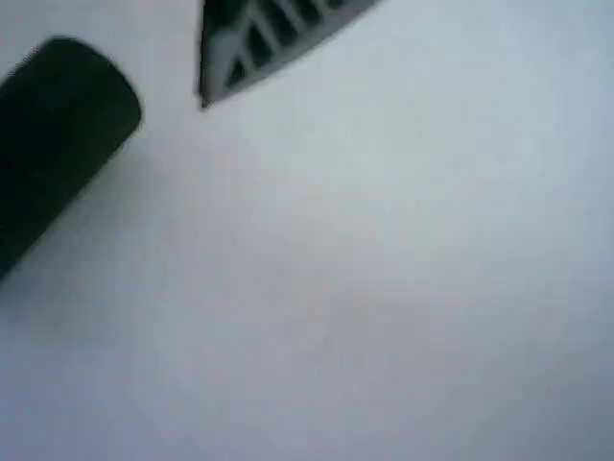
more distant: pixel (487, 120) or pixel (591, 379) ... Pixel (591, 379)
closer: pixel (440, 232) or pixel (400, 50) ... Pixel (400, 50)
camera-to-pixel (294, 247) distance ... 187mm
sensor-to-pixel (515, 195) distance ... 166mm
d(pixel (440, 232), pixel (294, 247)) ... 61mm
